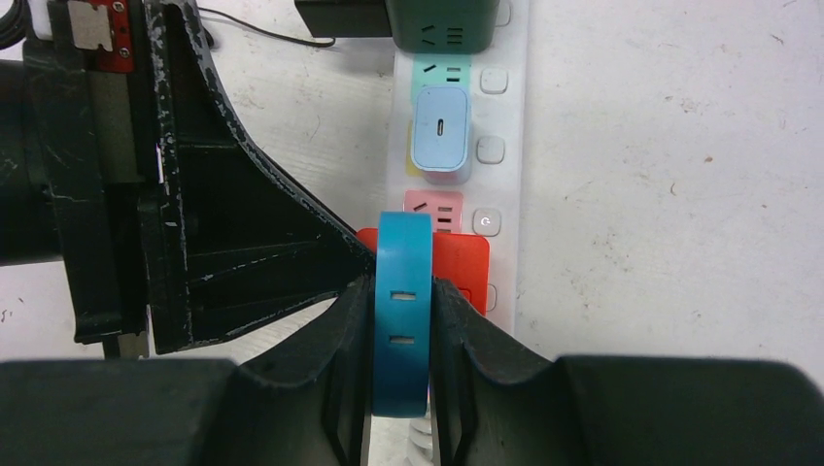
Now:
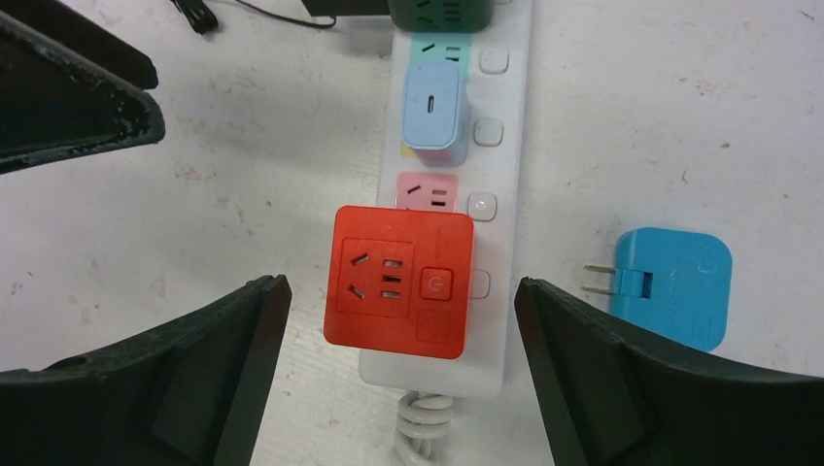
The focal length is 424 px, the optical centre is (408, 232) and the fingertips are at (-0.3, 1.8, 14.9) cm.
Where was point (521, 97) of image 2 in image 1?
[520, 116]
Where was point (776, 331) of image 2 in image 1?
[760, 332]
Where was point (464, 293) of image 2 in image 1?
[483, 309]
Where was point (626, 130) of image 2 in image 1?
[617, 146]
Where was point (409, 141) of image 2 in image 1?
[420, 163]
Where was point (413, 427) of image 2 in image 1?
[425, 438]
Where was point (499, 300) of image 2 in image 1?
[507, 311]
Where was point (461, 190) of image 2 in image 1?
[465, 207]
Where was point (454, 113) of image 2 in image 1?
[463, 136]
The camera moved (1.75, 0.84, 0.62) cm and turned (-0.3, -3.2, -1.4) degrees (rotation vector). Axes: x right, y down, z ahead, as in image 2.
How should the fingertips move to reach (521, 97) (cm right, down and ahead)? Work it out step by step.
Match in image 1: (520, 116)
Lens distortion: small
With the camera's turn undone = (520, 116) rotated by (0.3, 3.2, 1.4) degrees = (549, 115)
Disparity in x = 549 - 521 = 28 px
Pixels from centre = 549 - 408 = 141 px
Depth = (focal length * move right - pixels from centre * move ahead) / disparity = (424 * 1.75 - 141 * 0.62) / 28 = (742 - 87.42) / 28 = 654.58 / 28 = 23.4 cm
Right of the camera = (x - centre x) * depth / focal length = (521 - 408) * 23.4 / 424 = 6.2 cm
Down from the camera = (y - centre y) * depth / focal length = (97 - 232) * 23.4 / 424 = -7.5 cm
From the fingertips = (right, down, depth) - fingertips = (6.2, -7.5, 23.4) - (-0.3, 1.8, 14.9) = (6.5, -9.3, 8.5) cm
Between the fingers? no
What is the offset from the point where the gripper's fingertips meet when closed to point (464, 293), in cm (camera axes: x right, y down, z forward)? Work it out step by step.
Match in image 1: (483, 309)
Lens distortion: small
With the camera's turn undone = (483, 309) rotated by (0.3, 3.2, 1.4) degrees = (506, 310)
Disparity in x = 506 - 464 = 42 px
Pixels from centre = 506 - 408 = 98 px
Depth = (focal length * move right - pixels from centre * move ahead) / disparity = (424 * 1.75 - 98 * 0.62) / 42 = (742 - 60.76) / 42 = 681.24 / 42 = 16.2 cm
Right of the camera = (x - centre x) * depth / focal length = (464 - 408) * 16.2 / 424 = 2.1 cm
Down from the camera = (y - centre y) * depth / focal length = (293 - 232) * 16.2 / 424 = 2.3 cm
From the fingertips = (right, down, depth) - fingertips = (2.1, 2.3, 16.2) - (-0.3, 1.8, 14.9) = (2.4, 0.5, 1.3) cm
Between the fingers? maybe
